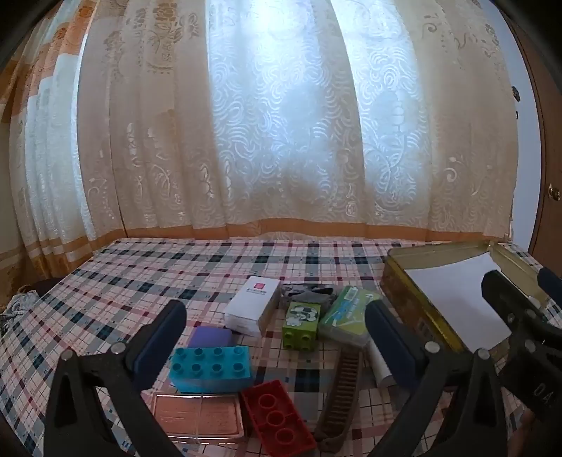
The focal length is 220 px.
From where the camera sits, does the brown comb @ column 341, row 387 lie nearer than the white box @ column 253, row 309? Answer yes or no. Yes.
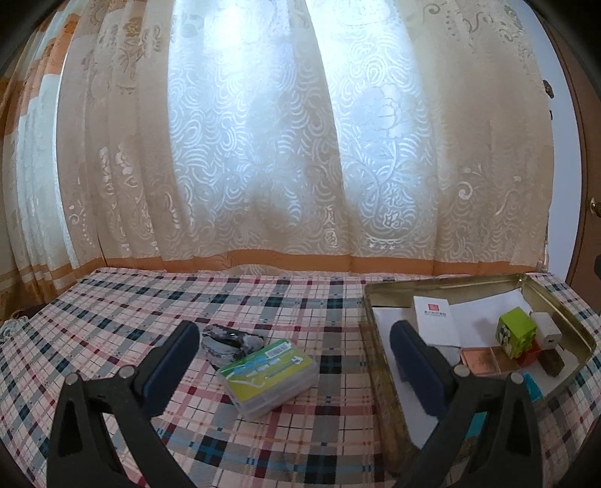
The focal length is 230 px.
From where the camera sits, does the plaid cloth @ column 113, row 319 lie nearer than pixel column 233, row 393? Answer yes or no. No.
